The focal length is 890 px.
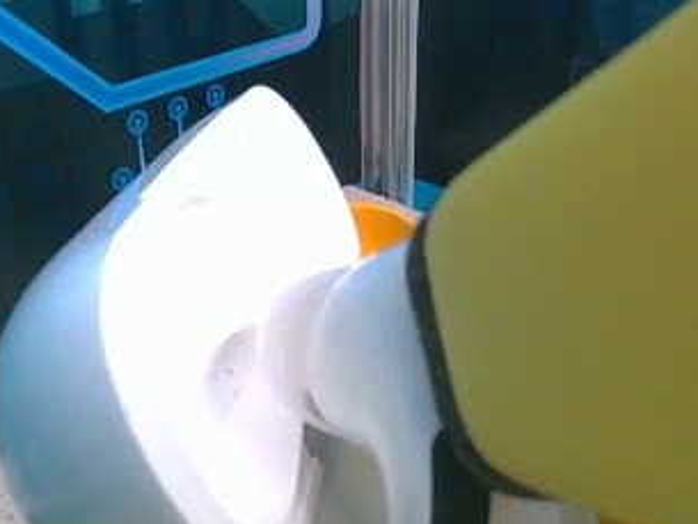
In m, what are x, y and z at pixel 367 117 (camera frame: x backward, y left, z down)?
(-0.835, -0.018, -0.137)

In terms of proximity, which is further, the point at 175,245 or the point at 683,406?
the point at 175,245

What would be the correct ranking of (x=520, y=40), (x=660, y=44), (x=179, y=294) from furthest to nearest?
1. (x=520, y=40)
2. (x=179, y=294)
3. (x=660, y=44)

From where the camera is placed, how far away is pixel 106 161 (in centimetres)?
64.2

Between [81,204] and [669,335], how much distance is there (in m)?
0.636

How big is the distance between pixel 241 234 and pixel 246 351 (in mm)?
12

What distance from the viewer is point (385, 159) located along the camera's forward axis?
0.844 meters

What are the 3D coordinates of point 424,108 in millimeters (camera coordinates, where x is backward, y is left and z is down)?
(-831, -72, -146)

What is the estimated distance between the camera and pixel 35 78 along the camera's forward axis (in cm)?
57.9

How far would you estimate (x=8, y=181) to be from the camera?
0.590 m

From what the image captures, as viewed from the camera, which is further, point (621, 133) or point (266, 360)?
point (266, 360)

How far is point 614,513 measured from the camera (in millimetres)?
40

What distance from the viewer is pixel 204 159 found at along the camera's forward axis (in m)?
0.072

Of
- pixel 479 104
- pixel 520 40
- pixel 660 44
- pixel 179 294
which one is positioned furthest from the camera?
pixel 479 104

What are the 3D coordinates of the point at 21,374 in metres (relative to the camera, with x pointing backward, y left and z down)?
(-0.054, 0.019, 0.006)

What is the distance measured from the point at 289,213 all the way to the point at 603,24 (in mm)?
651

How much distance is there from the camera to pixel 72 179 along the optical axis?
62.6cm

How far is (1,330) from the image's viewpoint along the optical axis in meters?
0.625

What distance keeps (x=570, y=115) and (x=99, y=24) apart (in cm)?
60.9

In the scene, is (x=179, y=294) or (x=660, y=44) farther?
(x=179, y=294)

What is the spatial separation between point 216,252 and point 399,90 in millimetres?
766

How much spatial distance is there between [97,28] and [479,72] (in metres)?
0.334

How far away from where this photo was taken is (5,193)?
1.940ft
